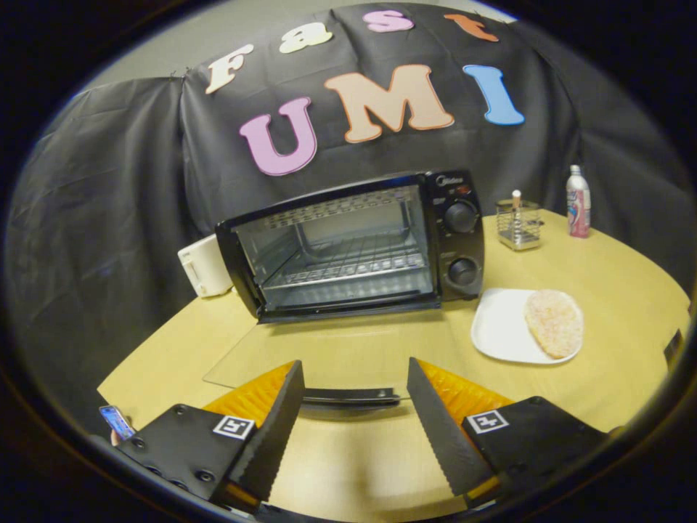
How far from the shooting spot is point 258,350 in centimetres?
31.0

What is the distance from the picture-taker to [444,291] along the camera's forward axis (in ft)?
0.952

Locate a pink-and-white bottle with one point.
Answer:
(577, 200)

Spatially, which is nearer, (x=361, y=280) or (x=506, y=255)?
(x=361, y=280)

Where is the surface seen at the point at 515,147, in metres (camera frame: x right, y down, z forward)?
(0.524, -0.426, 0.530)

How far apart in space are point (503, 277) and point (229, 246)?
42.7 centimetres

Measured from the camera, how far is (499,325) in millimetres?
234

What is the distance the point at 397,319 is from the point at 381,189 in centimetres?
19.5

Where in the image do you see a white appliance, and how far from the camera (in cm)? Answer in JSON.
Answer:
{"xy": [205, 266], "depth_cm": 53.7}

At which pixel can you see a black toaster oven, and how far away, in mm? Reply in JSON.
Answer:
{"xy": [352, 242], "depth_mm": 519}

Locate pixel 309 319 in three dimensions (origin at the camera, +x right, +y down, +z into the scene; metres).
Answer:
(-0.057, 0.095, 0.331)

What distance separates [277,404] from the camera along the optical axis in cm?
8.6

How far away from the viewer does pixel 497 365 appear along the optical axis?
18.8cm

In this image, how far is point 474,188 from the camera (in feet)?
0.733

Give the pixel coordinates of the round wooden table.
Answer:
(613, 291)

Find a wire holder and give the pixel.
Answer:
(519, 224)

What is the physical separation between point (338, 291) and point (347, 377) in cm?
15.4

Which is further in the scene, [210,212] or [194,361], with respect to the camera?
[210,212]

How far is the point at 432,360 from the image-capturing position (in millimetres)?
224

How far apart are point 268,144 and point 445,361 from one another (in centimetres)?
85.9

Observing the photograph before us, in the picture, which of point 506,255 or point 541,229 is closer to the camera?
point 506,255

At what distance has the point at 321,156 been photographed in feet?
2.274

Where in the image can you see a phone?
[117,421]
